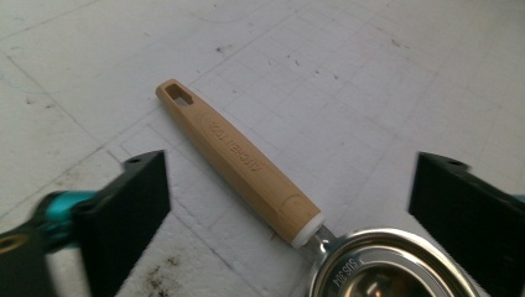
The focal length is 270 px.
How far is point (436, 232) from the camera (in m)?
0.083
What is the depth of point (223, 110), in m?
0.170
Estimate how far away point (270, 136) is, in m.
0.162
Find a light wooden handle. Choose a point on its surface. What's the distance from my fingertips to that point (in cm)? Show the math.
Where the fingertips would meet: at (285, 166), depth ≈ 11.4 cm
Light wooden handle: at (269, 191), depth ≈ 12.4 cm
Forward = object depth - fingertip depth = 12.4 - 11.4 = 1.0 cm
Right of the fingertips ≈ -0.7 cm
Down from the fingertips ≈ 1.2 cm
Straight-line distance = √(forward² + right² + down²) = √(1.0² + (-0.7)² + 1.2²) = 1.7 cm
